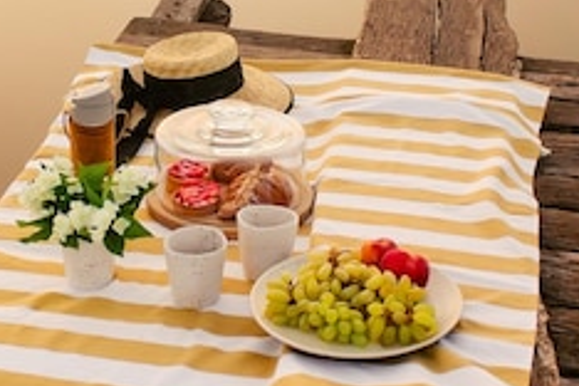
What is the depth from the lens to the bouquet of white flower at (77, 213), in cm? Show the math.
Edges: (20, 194), (148, 194)
Actual size parallel to the image plane ≈ 18.3 cm
Apparent size = 148 - 20 = 128 px
Focal length ≈ 1160 px
Depth = focal length * actual size / apparent size = 1160 * 18.3 / 128 = 165.8 cm
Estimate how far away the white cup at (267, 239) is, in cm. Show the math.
Edges: (254, 204), (254, 283)
Actual size parallel to the image plane ≈ 11.7 cm
Apparent size = 283 - 204 = 79 px
Depth = focal length * actual size / apparent size = 1160 * 11.7 / 79 = 171.8 cm
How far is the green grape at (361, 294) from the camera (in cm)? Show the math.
Edges: (262, 314), (434, 308)
Actual size parallel to the image plane ≈ 23.2 cm
Apparent size = sqrt((434 - 262)^2 + (314 - 308)^2) = 172 px
Depth = focal length * actual size / apparent size = 1160 * 23.2 / 172 = 156.5 cm
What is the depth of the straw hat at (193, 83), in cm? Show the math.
Edges: (118, 141), (290, 88)
Actual size parallel to the image plane ≈ 35.5 cm
Apparent size = sqrt((290 - 118)^2 + (141 - 88)^2) = 180 px
Depth = focal length * actual size / apparent size = 1160 * 35.5 / 180 = 228.8 cm
